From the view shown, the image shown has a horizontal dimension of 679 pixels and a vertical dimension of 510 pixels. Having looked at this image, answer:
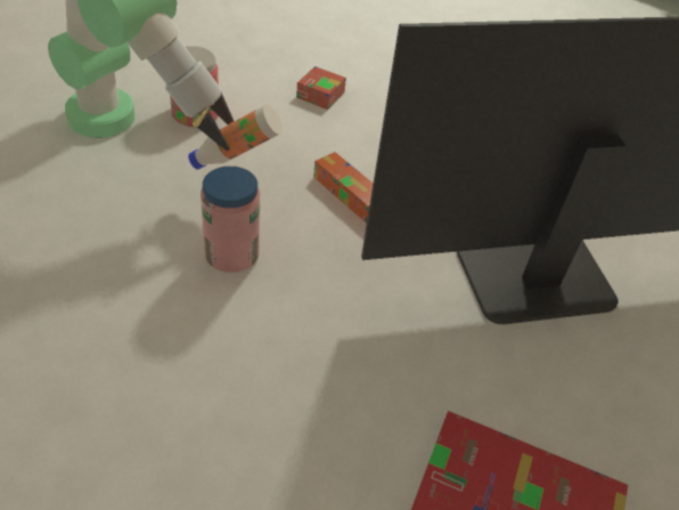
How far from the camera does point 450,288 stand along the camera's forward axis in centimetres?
109.3

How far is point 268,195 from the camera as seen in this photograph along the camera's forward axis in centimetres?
120.0

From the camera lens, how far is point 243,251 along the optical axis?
3.419 feet

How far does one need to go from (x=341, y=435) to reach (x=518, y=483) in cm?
22.2

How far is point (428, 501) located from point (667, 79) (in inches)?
22.98

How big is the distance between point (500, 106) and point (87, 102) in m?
0.743

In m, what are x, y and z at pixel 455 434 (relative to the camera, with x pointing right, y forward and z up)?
(0.145, 0.896, -0.224)

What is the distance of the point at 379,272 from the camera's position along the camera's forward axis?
110.2 cm

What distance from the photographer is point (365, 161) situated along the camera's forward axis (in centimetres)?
128.5

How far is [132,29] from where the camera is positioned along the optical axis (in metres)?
0.954

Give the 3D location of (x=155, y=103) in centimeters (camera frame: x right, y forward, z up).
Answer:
(-34.8, 134.9, 28.7)

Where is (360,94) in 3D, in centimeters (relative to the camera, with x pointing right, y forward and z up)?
(4.2, 143.1, 32.2)

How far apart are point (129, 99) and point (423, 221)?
24.97 inches

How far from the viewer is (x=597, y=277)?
1122 millimetres

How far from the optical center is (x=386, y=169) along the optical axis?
2.914 ft

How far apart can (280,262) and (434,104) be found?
0.383 meters

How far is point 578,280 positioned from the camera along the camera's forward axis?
1.115 meters
